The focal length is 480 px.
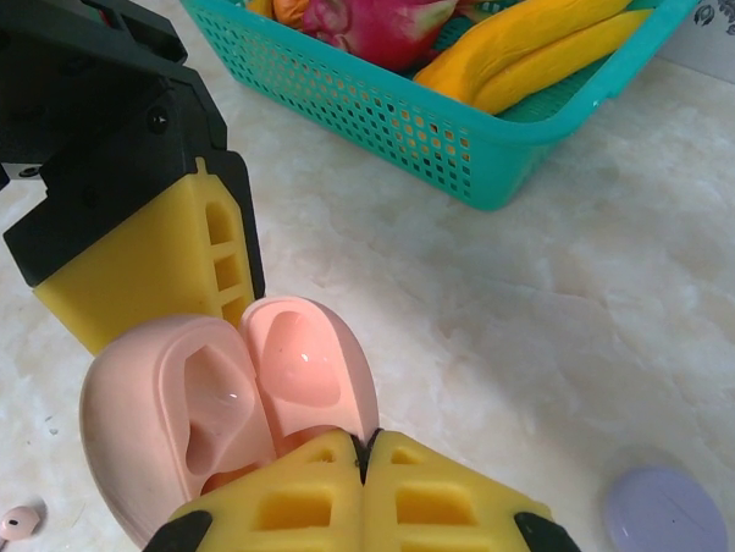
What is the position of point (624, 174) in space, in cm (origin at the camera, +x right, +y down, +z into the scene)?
(18.6, -7.4, 34.7)

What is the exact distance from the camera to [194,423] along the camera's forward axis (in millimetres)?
80

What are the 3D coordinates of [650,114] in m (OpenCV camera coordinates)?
(0.223, -0.128, 0.379)

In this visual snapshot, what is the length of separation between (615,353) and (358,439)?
0.783ft

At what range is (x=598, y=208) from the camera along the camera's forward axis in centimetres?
33.3

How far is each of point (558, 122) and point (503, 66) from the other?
0.466ft

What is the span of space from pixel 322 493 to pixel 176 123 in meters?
0.084

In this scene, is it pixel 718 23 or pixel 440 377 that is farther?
pixel 718 23

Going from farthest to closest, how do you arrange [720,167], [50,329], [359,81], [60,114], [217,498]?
1. [720,167]
2. [50,329]
3. [359,81]
4. [60,114]
5. [217,498]

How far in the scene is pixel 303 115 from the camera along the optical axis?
0.400 meters

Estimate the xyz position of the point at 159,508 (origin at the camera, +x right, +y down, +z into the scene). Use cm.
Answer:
(-3.3, 3.7, 7.5)

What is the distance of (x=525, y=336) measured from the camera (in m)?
0.285

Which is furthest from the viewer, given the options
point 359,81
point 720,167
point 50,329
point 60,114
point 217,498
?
point 720,167

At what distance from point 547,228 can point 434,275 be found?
0.086 m

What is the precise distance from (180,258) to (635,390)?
254 millimetres

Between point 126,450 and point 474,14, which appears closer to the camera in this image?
point 126,450

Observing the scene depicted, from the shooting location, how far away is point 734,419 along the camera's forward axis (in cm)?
25.1

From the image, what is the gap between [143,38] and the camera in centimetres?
11.4

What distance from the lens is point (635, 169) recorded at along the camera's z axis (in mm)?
350

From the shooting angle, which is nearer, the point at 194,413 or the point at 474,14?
the point at 194,413

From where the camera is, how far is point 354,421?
3.39 inches

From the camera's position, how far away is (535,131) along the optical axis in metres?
0.229

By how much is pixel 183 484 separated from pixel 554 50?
0.380 metres
